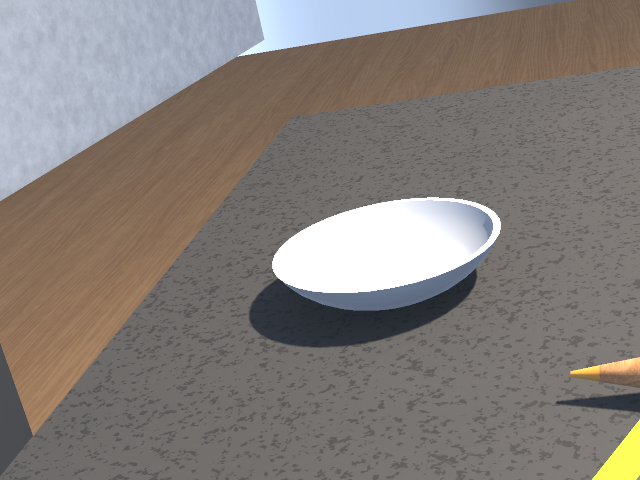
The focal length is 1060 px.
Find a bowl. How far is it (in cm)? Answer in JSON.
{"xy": [388, 253], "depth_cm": 46.0}
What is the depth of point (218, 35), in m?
5.086
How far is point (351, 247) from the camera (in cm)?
46.5
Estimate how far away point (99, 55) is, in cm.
420.5
